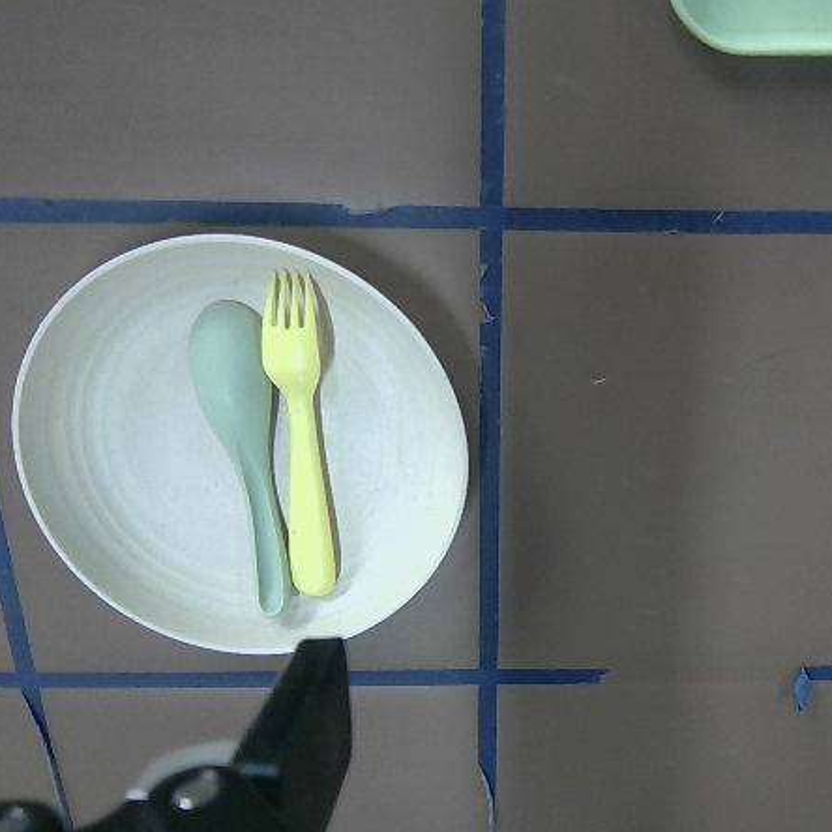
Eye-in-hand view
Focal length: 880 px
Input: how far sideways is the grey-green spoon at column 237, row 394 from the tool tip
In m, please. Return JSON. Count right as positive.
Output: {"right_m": -0.155}
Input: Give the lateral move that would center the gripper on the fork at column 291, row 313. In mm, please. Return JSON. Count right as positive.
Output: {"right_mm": -127}
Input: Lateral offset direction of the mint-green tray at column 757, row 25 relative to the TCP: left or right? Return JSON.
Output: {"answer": "right"}
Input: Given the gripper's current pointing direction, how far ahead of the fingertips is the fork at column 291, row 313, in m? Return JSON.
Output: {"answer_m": 0.233}
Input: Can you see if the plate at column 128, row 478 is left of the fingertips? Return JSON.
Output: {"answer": true}
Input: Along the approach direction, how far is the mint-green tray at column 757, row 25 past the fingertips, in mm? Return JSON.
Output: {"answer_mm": 242}
